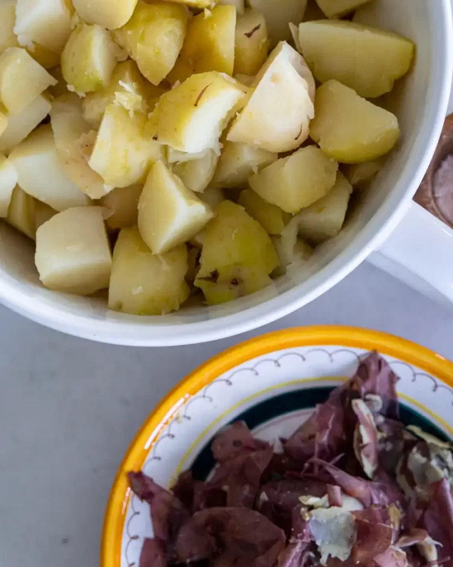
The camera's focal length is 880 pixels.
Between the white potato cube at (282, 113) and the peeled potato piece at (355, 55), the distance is 37 mm.
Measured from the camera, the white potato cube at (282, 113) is 308 mm away.
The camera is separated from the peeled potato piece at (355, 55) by 319 mm.
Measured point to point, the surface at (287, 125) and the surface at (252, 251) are 49 mm apart.
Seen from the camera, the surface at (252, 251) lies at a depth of 329 mm.
